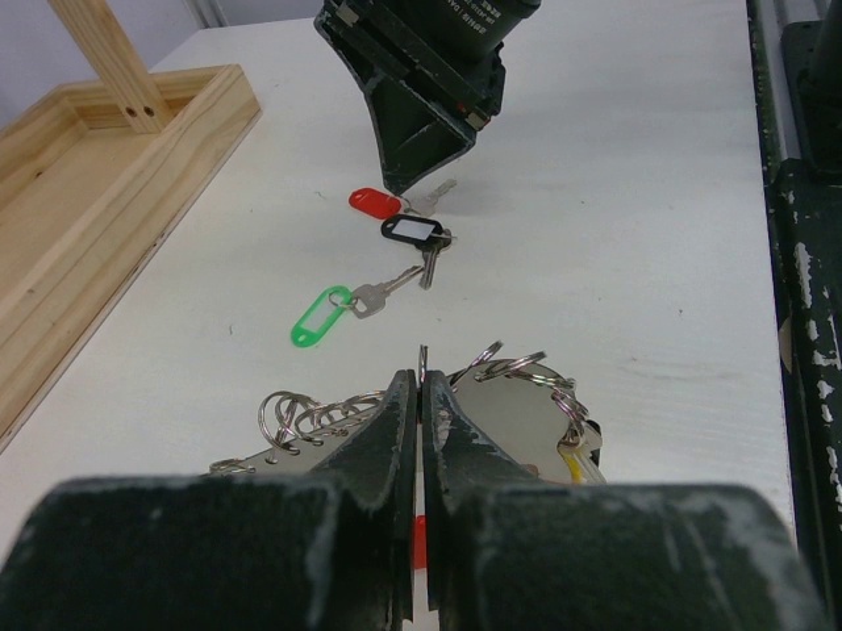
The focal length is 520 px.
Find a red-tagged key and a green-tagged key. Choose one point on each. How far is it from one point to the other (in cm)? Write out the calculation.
Red-tagged key: pixel (378, 204), depth ≈ 38.0 cm
Green-tagged key: pixel (322, 314), depth ≈ 31.9 cm
Offset across the image ≈ 8.6 cm
Depth offset = 38.0 - 31.9 = 6.1 cm
Straight-line distance = sqrt(offset across the image^2 + depth offset^2) = sqrt(8.6^2 + 6.1^2) = 10.5 cm
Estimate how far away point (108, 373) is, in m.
0.325
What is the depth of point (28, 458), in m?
0.294
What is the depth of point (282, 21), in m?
0.692
